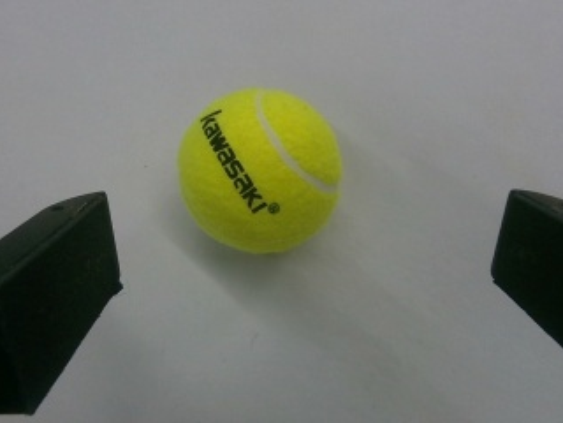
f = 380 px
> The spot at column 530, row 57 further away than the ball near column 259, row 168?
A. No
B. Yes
B
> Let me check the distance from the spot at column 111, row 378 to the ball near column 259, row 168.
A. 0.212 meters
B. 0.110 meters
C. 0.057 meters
B
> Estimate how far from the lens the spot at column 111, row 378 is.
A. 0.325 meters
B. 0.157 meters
B
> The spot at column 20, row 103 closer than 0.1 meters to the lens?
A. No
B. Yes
A
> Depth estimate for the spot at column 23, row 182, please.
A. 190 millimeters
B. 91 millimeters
A
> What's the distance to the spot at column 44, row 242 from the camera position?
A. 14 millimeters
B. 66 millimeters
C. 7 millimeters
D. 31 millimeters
B
